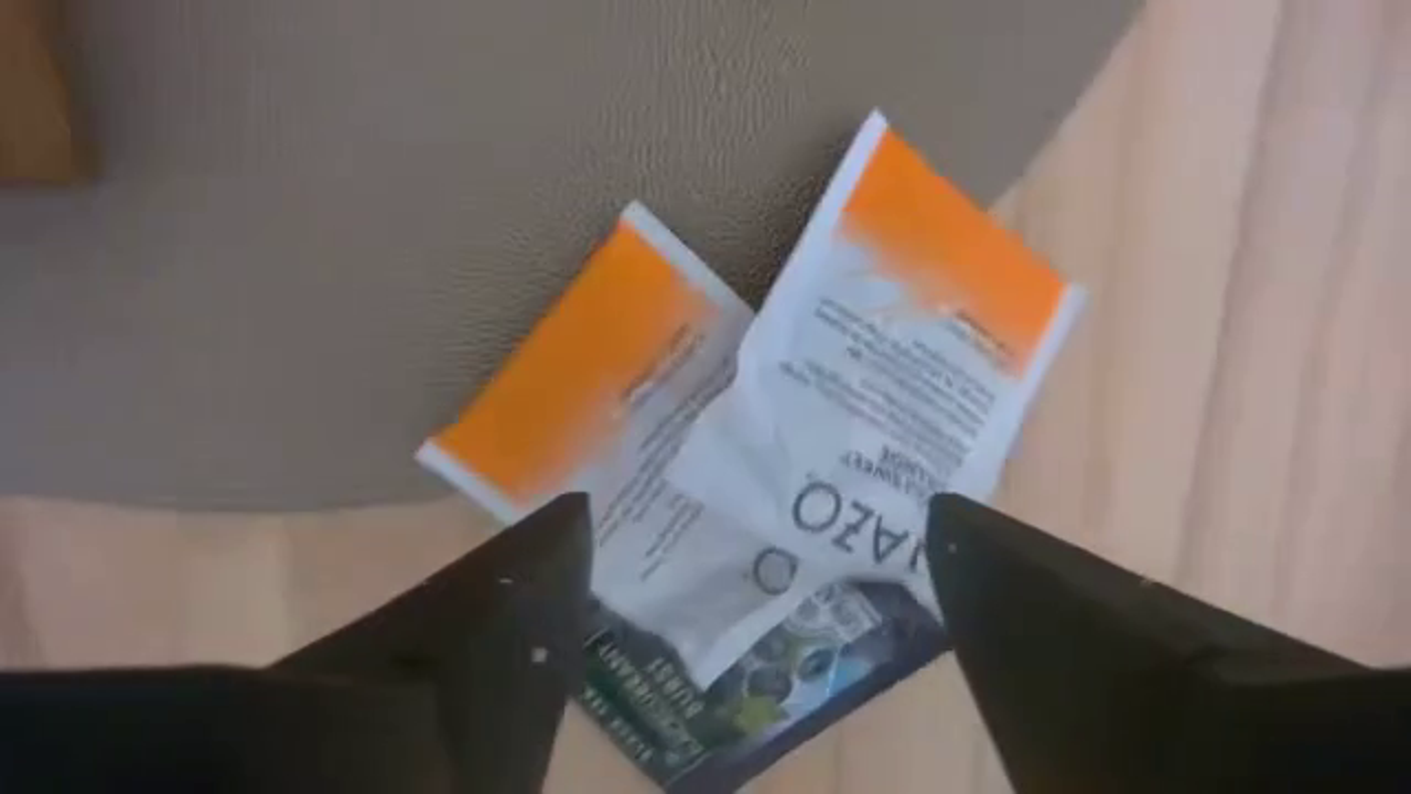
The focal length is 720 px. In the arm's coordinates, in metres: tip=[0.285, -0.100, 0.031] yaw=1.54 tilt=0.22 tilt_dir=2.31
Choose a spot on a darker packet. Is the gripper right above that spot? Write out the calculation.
Darker packet: at (728, 673)
Spot straight below the gripper: (731, 468)
Error right in the picture: about 0.001 m
Error up in the picture: about -0.047 m
Picture right, in the arm's axes = (cos(yaw), sin(yaw)) = (cos(1.54), sin(1.54)) = (0.031, 1.000)
Picture up, in the arm's axes = (-sin(yaw), cos(yaw)) = (-1.000, 0.031)
Move = error right * picture right + error up * picture up = 0.001 * (0.031, 1.000) + (-0.047) * (-1.000, 0.031) = (0.047, 0.000) m
Target = tip + move = (0.285, -0.100) + (0.047, 0.000) = (0.332, -0.100) m
Distance to move = sqrt(0.047^2 + 0.000^2) = 0.047 m
Lined up (within 0.02 m)? 0.047 >= 0.02, so no
